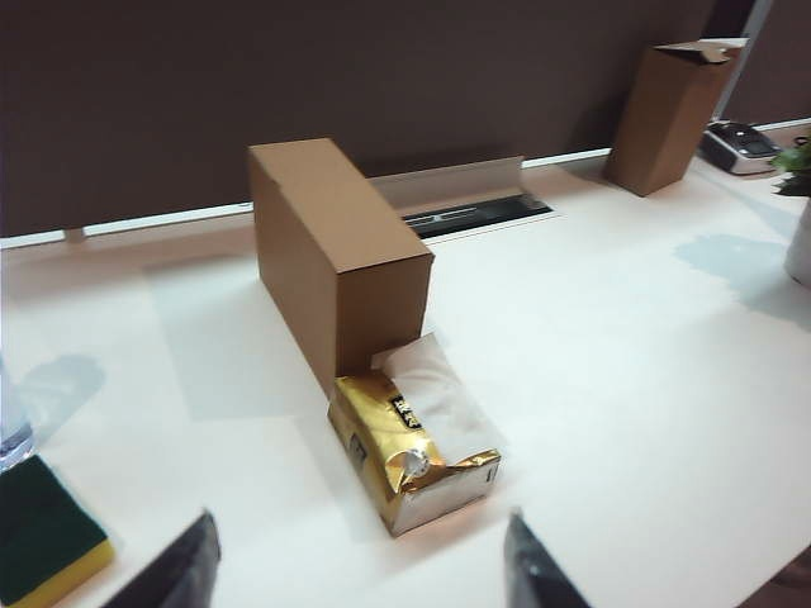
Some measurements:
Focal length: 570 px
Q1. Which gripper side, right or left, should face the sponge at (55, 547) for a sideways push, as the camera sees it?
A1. Left.

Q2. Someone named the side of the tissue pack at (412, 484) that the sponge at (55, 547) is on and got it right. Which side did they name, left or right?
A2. Left.

